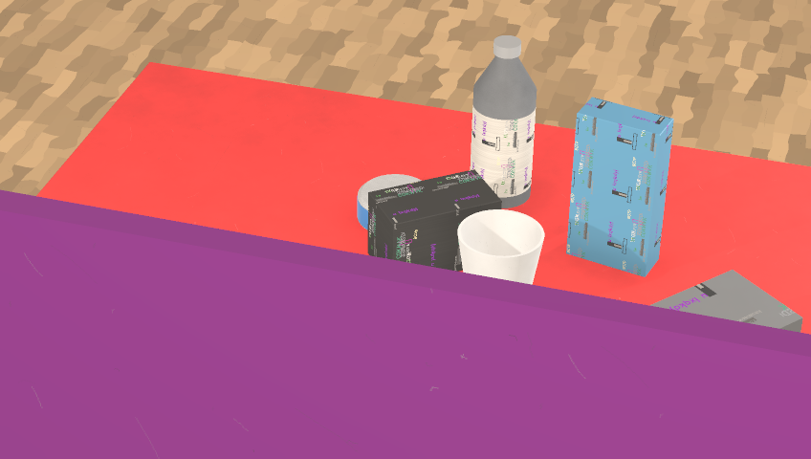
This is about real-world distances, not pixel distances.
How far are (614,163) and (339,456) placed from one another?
2.987 ft

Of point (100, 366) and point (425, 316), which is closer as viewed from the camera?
point (425, 316)

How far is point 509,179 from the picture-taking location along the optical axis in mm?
2116

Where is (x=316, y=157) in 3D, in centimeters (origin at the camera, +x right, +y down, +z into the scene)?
(-10.4, -8.4, 222.2)

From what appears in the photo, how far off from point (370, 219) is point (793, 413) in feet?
3.428

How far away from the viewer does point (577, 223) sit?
203.5 centimetres

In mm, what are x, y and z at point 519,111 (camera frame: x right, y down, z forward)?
(124, -129, 2071)

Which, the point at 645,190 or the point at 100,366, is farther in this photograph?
the point at 645,190

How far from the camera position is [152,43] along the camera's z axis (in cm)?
426.7

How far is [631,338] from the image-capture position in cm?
101.8

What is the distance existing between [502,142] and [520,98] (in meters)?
0.055

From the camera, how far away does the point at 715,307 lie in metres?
1.883

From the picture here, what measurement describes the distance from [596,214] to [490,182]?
0.504 ft

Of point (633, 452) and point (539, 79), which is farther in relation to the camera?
point (539, 79)

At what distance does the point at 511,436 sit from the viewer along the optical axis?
1.078 meters

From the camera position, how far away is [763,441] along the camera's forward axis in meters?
1.030

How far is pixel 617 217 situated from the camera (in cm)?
200.6
